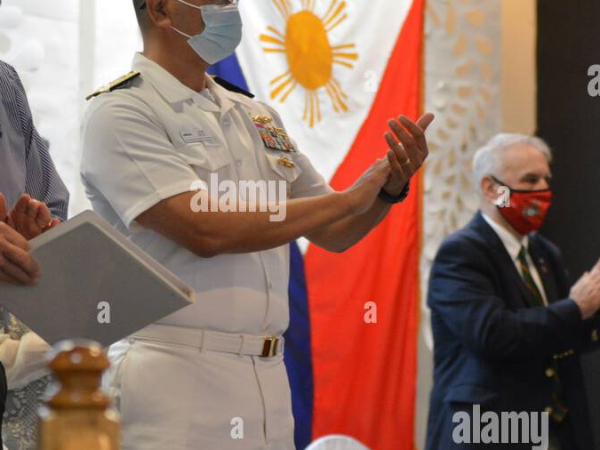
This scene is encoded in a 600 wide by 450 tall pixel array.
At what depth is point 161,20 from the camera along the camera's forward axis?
315 centimetres

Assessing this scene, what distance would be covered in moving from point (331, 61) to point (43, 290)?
376 centimetres

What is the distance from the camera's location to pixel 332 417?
5949mm

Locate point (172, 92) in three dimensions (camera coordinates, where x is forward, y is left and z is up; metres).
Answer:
(3.07, 0.27, 0.28)

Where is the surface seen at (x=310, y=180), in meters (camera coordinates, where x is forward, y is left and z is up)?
(3.21, -0.02, 0.10)

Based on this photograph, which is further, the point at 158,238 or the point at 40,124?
the point at 40,124

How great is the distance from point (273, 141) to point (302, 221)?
32 cm

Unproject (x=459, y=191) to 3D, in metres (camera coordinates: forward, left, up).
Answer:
(6.85, -0.74, 0.15)

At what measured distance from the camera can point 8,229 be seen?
2.40 meters

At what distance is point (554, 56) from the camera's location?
7.62 m

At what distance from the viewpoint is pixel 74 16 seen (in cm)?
536

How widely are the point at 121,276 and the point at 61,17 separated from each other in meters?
3.00

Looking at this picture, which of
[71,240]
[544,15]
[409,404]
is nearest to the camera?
[71,240]

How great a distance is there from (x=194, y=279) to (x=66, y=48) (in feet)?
8.52

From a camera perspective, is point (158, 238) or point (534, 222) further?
point (534, 222)

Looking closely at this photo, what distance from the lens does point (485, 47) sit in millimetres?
7040

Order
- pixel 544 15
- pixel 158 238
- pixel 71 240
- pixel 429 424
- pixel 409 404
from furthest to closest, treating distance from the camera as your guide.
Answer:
1. pixel 544 15
2. pixel 409 404
3. pixel 429 424
4. pixel 158 238
5. pixel 71 240

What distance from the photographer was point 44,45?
5.24 meters

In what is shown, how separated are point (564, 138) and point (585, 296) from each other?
3350 mm

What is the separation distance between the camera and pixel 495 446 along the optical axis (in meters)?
4.15

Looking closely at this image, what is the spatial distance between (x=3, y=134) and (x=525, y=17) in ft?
17.7

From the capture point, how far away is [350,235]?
122 inches

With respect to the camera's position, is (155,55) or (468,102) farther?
(468,102)
